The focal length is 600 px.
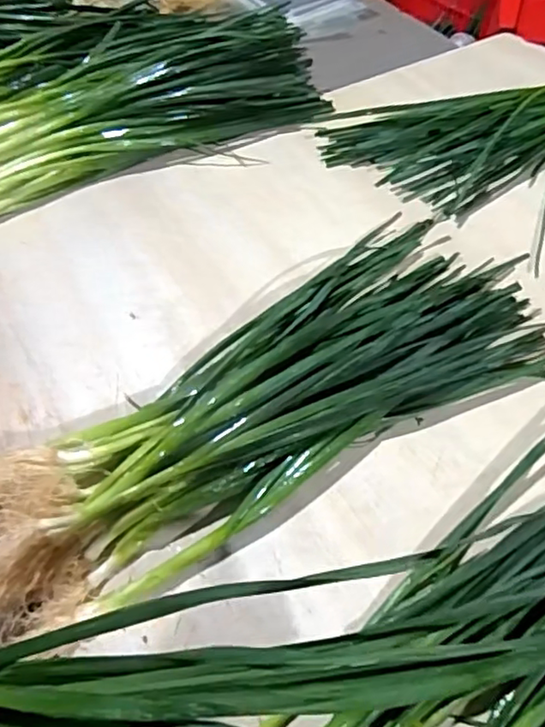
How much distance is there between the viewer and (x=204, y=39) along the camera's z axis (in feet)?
3.187

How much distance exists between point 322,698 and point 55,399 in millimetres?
472

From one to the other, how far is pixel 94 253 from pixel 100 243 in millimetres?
21

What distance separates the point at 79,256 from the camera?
2.654ft

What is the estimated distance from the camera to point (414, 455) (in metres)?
0.640

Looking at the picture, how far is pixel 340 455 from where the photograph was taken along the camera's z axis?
2.072 ft

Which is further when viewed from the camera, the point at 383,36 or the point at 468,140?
the point at 383,36

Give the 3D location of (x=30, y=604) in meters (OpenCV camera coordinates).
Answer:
(-0.213, 0.209, 0.533)

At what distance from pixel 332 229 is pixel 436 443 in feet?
1.123

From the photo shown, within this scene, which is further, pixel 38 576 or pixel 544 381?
pixel 544 381

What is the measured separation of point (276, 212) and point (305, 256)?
10.6 cm

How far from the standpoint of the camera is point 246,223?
0.860 meters

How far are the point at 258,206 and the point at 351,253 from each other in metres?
0.183

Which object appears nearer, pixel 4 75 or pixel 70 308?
pixel 70 308

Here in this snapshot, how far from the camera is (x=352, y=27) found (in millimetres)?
1271

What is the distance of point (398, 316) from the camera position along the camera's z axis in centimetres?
69.5

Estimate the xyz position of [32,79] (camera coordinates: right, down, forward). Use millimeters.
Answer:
(-424, -503, 986)

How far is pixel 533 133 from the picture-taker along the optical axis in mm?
939

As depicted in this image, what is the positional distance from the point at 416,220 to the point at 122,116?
1.576 ft

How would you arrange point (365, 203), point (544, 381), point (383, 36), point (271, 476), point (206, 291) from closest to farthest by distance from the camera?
point (271, 476) < point (544, 381) < point (206, 291) < point (365, 203) < point (383, 36)

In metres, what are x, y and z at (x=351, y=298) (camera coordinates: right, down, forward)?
(0.093, -0.079, 0.715)

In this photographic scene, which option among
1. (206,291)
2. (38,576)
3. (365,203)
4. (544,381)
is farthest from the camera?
(365,203)

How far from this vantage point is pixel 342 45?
121.2 centimetres
